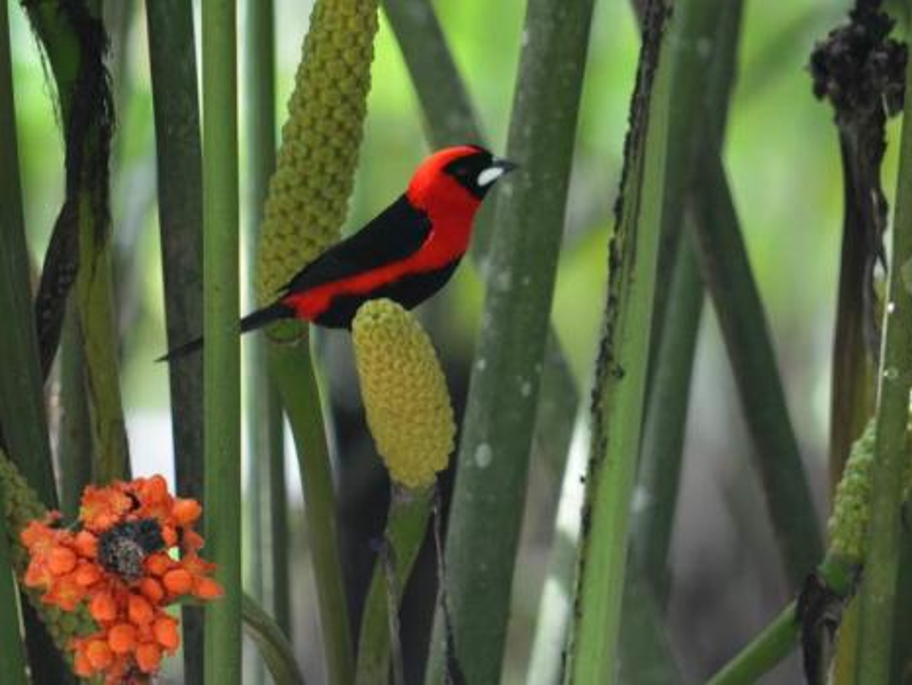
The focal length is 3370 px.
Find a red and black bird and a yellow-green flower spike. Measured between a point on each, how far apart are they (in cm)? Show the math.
Red and black bird: at (392, 247), depth: about 144.4 cm
Yellow-green flower spike: at (402, 394), depth: about 139.2 cm
Gap in the image plane: about 6.2 cm
Depth gap = 144.4 - 139.2 = 5.2 cm
Distance = sqrt(gap in the image plane^2 + depth gap^2) = sqrt(6.2^2 + 5.2^2) = 8.1 cm
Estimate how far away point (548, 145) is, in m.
1.616
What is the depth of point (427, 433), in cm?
142.6
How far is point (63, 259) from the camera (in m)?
1.525
